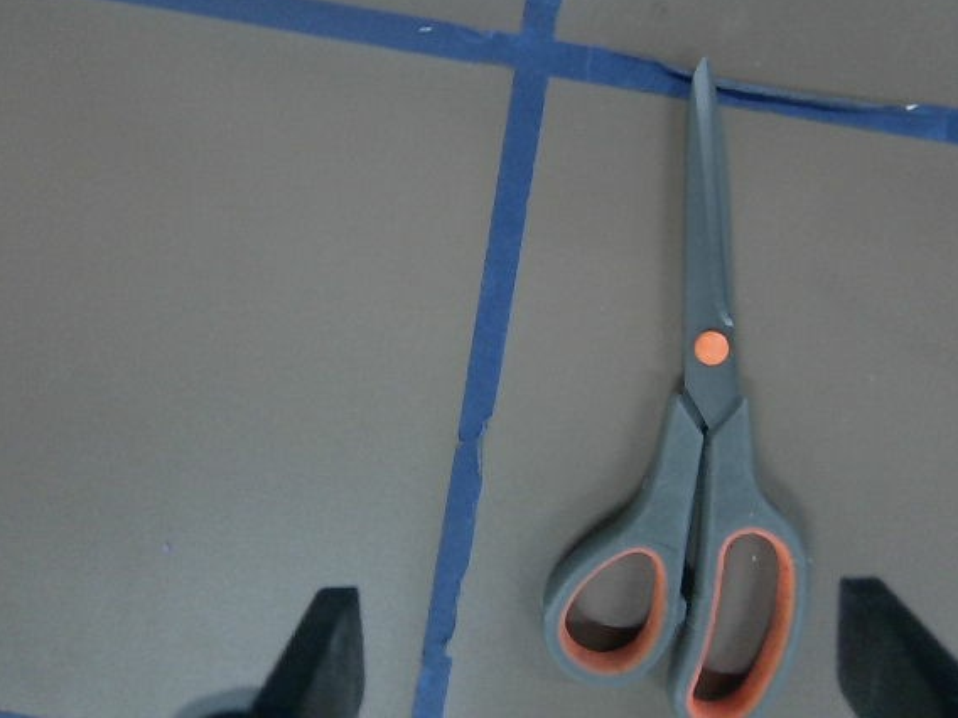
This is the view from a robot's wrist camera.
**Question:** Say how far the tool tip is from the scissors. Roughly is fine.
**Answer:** About 9 cm straight-line.

